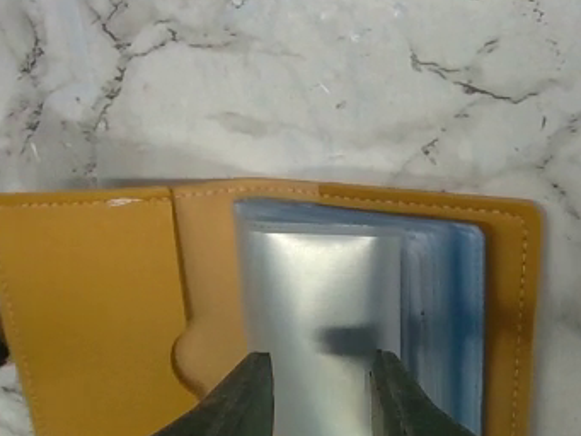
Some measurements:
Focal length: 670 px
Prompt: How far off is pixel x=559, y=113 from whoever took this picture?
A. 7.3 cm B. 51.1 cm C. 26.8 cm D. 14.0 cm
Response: D

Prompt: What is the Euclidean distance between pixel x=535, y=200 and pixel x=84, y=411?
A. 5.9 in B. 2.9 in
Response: A

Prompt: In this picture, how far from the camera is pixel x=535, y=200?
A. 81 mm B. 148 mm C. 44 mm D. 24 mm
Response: B

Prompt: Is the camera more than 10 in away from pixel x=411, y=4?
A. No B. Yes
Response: A

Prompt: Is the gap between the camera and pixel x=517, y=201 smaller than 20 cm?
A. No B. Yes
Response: B

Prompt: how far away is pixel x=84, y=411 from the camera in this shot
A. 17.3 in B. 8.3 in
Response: B

